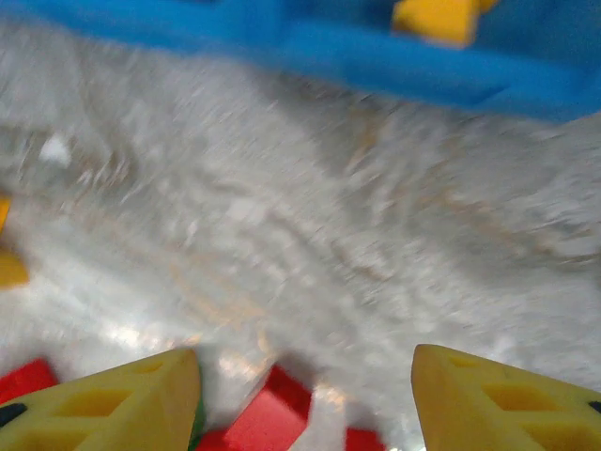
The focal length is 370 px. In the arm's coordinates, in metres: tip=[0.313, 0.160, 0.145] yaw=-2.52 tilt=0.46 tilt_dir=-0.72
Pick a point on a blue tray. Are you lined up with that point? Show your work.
Blue tray: at (531, 65)
Going straight down, the gripper lands at: (328, 284)
Gap right in the picture ≈ 0.090 m
Gap up in the picture ≈ 0.102 m
Picture right, in the arm's axes = (cos(yaw), sin(yaw)) = (cos(-2.52), sin(-2.52)) = (-0.813, -0.582)
Picture up, in the arm's axes = (-sin(yaw), cos(yaw)) = (0.582, -0.813)
Move = gap right × picture right + gap up × picture up = 0.090 × (-0.813, -0.582) + 0.102 × (0.582, -0.813) = (-0.014, -0.135) m
Goal = tip + move = (0.313, 0.160) + (-0.014, -0.135) = (0.299, 0.025) m
Length of the move = √((-0.014)² + (-0.135)²) = 0.136 m
Lined up (within 0.02 m)? 0.136 ≥ 0.02, so no
